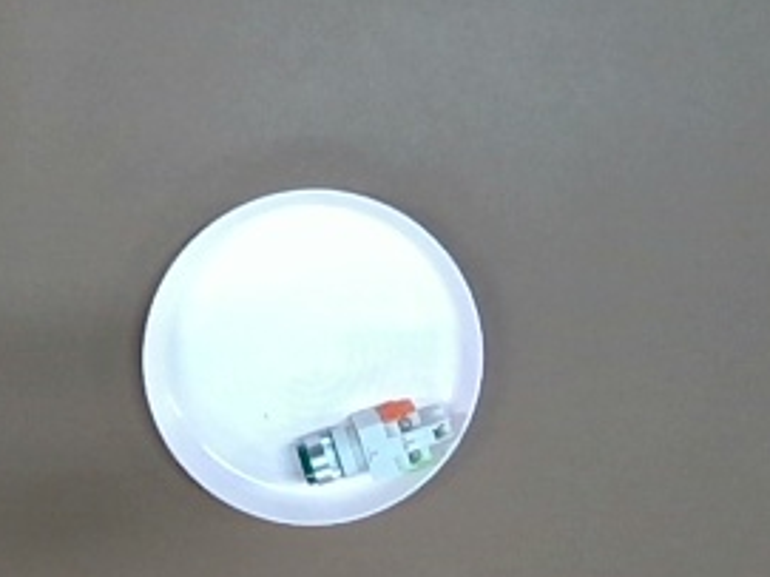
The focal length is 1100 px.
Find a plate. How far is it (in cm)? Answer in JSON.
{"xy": [311, 308], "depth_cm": 60.7}
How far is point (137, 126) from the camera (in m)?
0.60
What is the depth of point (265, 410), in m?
0.61
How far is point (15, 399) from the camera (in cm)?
61.8
